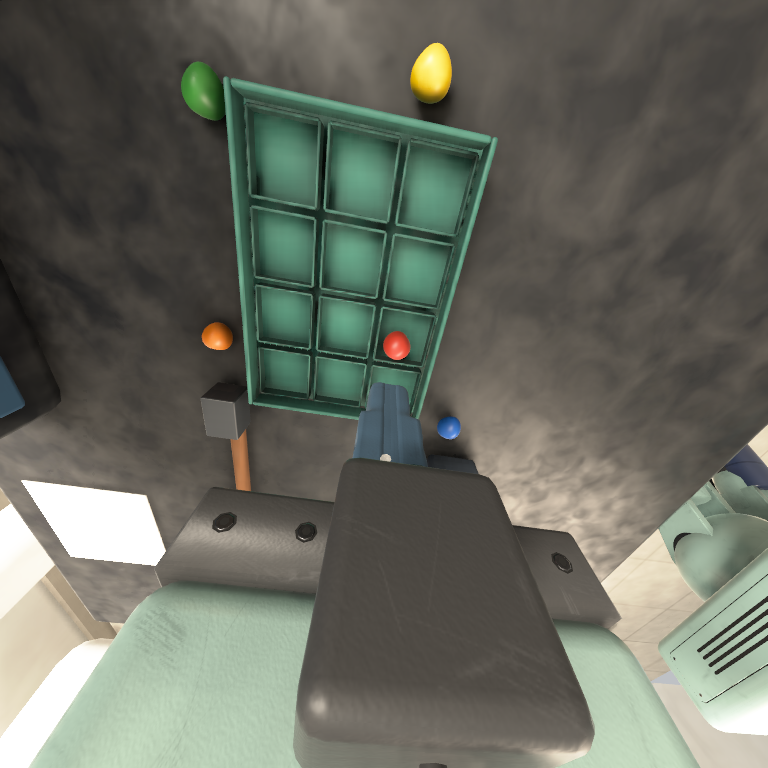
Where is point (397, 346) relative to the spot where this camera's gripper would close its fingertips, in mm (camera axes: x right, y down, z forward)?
(10, -43, 73)

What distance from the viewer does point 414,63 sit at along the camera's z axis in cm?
17.0

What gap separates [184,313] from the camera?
0.25 m

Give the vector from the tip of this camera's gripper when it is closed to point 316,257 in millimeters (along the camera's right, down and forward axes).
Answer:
(-53, -109, 54)

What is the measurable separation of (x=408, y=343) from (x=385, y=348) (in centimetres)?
2.0

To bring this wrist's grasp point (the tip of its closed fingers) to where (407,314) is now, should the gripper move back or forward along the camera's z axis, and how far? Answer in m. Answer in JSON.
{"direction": "forward", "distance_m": 0.081}

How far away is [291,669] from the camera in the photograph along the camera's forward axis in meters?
0.04

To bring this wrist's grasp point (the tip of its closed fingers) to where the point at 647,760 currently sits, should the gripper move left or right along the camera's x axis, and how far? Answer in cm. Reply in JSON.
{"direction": "right", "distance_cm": 3.8}

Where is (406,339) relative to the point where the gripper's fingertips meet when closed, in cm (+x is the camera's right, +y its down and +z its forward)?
(1.8, -4.9, 7.7)

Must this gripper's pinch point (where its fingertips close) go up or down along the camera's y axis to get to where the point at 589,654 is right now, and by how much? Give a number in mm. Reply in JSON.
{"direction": "down", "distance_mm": 38}

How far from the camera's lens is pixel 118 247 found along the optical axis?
221 millimetres

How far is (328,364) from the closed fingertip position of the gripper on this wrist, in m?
0.12

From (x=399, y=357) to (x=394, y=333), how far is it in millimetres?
21

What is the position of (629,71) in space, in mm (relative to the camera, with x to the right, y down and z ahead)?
(151, -192, 170)

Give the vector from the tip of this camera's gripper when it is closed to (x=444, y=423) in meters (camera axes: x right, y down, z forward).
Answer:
(0.061, 0.029, 0.126)

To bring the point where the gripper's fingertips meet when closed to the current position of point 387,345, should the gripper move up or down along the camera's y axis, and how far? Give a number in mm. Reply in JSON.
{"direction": "up", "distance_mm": 44}

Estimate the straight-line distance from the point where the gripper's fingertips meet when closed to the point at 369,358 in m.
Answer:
0.11

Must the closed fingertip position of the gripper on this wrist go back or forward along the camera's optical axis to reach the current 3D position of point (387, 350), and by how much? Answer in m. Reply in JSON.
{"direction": "forward", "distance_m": 0.078}

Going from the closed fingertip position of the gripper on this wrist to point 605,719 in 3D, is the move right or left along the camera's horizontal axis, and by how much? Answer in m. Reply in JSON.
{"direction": "right", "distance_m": 0.034}
